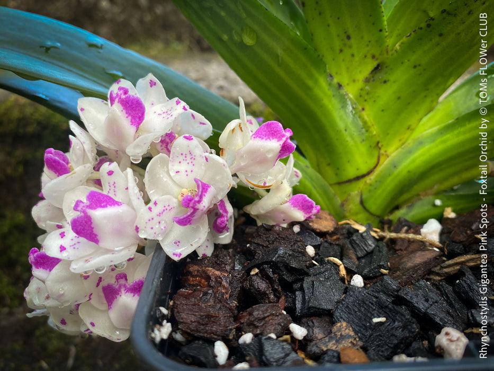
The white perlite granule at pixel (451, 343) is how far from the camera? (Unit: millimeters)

147 millimeters

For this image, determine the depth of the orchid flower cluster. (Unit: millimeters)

170 millimeters

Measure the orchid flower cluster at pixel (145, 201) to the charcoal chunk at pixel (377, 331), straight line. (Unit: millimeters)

86 millimeters

